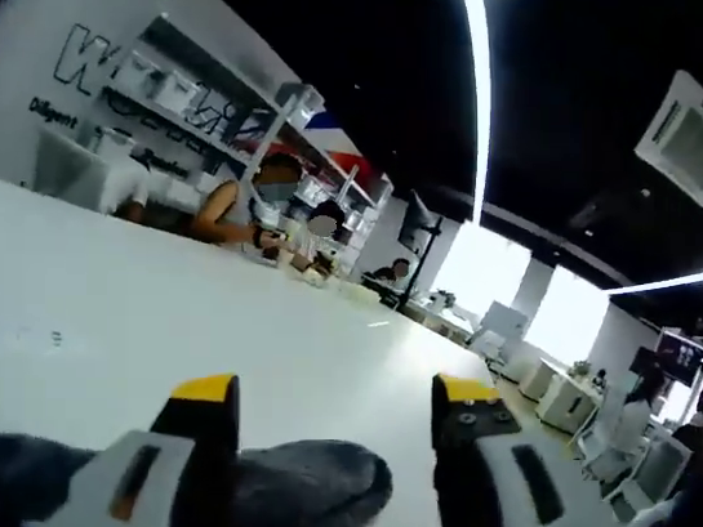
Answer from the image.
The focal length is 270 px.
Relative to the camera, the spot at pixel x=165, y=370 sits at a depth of 0.26 metres.
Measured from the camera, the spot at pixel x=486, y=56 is 1.20 metres away.
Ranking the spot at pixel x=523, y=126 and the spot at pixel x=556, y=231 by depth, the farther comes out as the spot at pixel x=556, y=231.
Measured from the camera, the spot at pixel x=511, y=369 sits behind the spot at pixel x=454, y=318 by 1.10 metres.
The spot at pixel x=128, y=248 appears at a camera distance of 0.49 metres.
